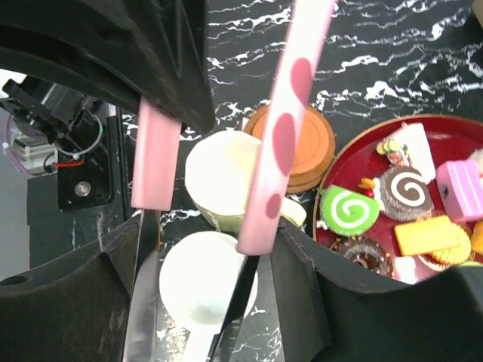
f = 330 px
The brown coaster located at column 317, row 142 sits 377mm from the camera.
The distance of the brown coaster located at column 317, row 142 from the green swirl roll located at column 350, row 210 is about 86mm.
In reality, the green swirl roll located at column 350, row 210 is 57mm wide.
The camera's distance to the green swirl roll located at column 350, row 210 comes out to 346mm.
